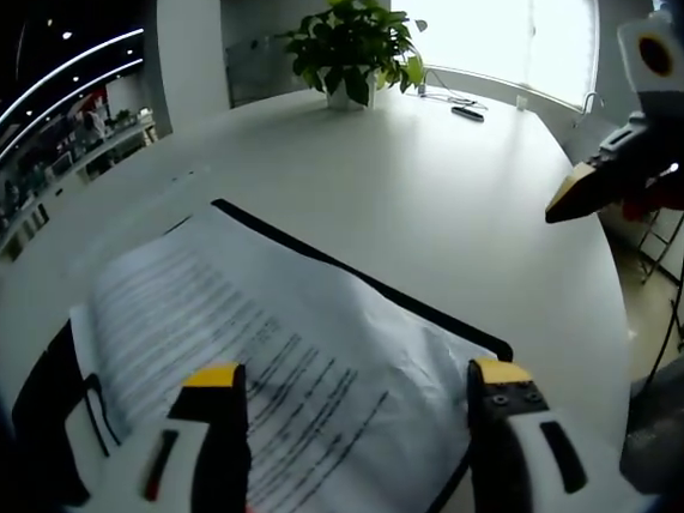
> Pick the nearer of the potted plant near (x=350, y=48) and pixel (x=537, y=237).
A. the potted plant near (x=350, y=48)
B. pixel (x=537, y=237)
B.
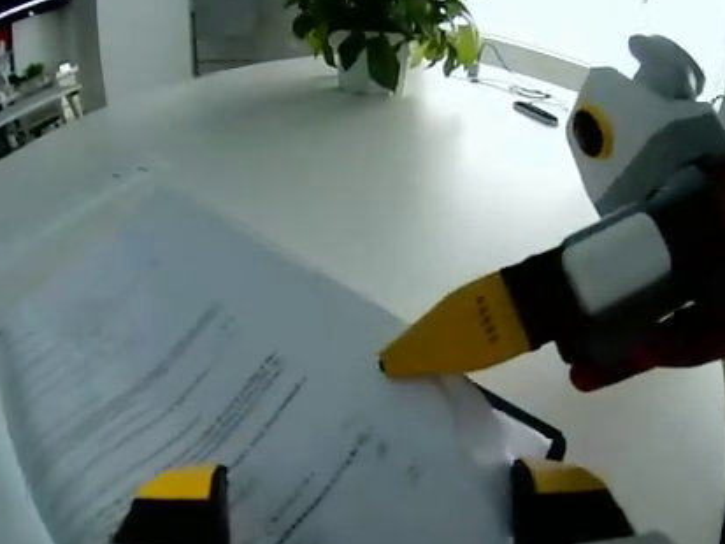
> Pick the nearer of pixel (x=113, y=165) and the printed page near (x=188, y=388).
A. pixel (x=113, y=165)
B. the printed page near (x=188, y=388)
B.
